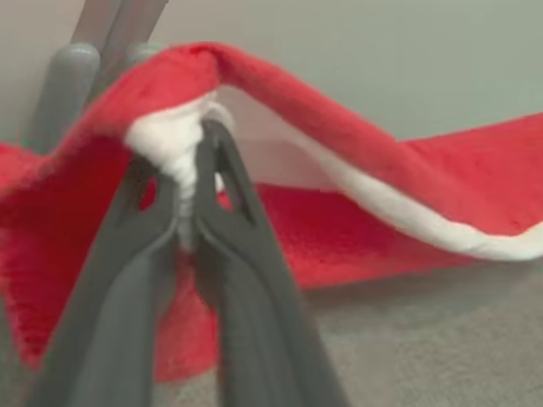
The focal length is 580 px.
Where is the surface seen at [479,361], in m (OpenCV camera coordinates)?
(0.079, 0.060, 0.252)

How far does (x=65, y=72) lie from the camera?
1.446 ft

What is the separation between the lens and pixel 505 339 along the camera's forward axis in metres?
0.273

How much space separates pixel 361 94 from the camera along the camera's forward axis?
2.167ft

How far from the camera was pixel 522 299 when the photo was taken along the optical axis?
1.002ft

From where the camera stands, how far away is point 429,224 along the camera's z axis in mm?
178

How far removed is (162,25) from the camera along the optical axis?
0.458m

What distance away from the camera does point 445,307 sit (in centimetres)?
26.8

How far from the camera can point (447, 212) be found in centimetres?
18.3

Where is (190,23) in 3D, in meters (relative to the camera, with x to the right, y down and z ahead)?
(-0.067, -0.153, 0.471)

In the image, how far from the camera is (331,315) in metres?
0.228

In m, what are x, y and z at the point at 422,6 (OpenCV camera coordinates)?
(0.150, -0.197, 0.585)
